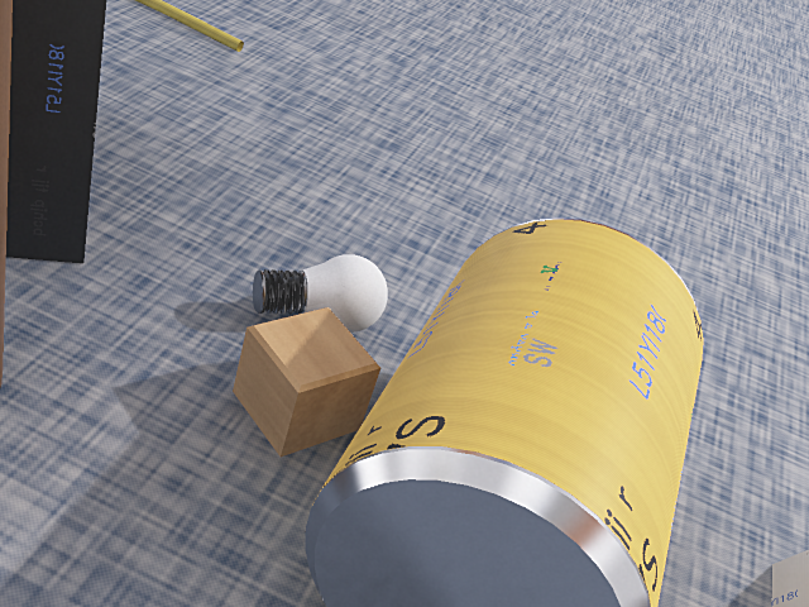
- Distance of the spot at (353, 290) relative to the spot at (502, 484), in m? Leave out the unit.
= 0.129
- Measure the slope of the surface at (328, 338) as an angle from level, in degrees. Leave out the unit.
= 0
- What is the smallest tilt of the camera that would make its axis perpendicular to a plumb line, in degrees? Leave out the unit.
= 36
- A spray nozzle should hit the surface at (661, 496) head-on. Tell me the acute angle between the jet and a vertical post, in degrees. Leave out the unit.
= 51
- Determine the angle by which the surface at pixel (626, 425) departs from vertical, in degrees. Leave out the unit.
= 64
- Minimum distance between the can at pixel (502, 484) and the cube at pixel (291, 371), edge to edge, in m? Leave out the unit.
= 0.008
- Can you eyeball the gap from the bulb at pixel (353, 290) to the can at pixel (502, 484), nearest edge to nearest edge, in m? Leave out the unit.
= 0.023
